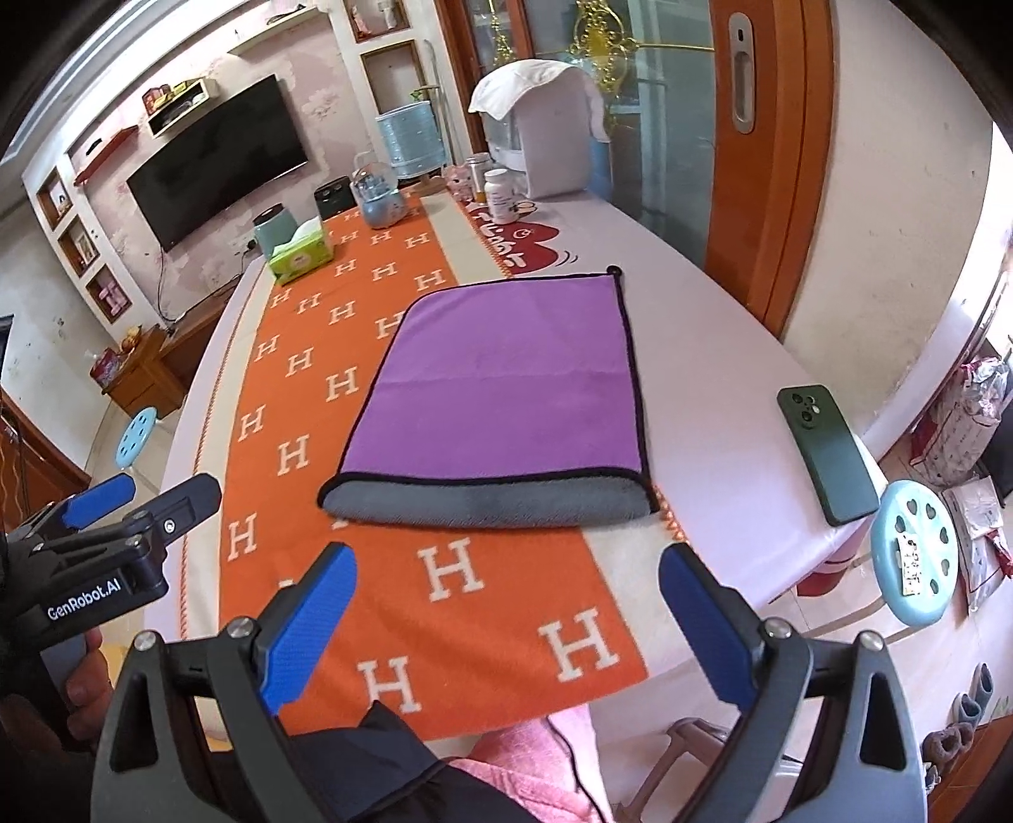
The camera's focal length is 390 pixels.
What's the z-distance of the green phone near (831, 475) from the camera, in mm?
Roughly 264 millimetres

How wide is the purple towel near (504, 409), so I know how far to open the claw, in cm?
Roughly 29.8 centimetres

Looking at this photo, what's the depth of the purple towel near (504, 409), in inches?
Roughly 14.9 inches

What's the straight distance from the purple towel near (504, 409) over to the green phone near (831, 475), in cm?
Roughly 32.8 centimetres

